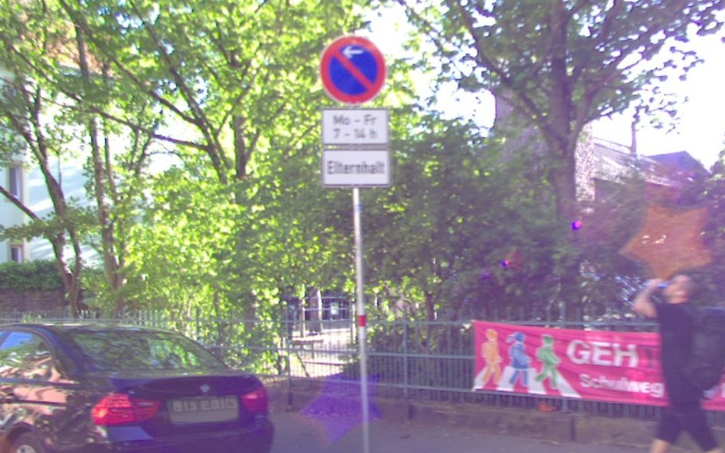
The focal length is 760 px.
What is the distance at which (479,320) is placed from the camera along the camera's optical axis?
838 cm

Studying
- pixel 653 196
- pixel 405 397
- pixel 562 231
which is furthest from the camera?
pixel 405 397

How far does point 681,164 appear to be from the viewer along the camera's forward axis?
291 inches

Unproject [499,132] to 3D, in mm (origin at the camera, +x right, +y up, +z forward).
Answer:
(1512, 1007, 8389)

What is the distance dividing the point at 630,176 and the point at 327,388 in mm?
4903

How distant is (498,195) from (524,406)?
2.32 m

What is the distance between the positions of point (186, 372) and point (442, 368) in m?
4.33

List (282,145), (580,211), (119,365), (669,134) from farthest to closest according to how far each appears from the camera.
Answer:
1. (282,145)
2. (669,134)
3. (580,211)
4. (119,365)

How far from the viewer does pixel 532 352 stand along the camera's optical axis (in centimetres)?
758

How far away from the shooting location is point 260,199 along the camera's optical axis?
9983mm

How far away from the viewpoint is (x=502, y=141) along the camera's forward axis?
9275mm

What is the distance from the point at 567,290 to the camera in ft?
28.0

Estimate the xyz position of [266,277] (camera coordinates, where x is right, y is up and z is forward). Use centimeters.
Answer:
(-137, -72, 1108)

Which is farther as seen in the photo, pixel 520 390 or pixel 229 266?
pixel 229 266

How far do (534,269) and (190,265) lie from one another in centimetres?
740

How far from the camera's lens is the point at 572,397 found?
725 cm

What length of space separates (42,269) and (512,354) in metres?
26.0

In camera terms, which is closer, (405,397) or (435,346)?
(405,397)

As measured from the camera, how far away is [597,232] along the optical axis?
797 cm

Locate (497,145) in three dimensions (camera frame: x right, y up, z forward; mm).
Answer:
(1659, 966, 9286)

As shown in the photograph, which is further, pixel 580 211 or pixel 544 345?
pixel 580 211

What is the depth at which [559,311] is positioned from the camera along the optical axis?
8712mm

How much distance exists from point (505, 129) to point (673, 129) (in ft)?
12.0
